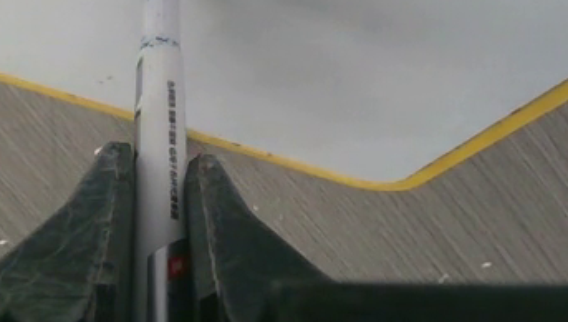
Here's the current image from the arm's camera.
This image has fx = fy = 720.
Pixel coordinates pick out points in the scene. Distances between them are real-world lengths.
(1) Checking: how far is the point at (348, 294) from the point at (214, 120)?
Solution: 22.5cm
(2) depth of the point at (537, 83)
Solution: 19.5cm
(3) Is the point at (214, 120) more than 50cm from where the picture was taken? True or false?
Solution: false
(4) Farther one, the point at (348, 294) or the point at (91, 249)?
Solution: the point at (91, 249)
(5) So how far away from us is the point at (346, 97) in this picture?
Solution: 22.1cm
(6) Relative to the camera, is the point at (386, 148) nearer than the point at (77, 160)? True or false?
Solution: true
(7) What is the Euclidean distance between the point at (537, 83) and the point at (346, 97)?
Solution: 5.3cm
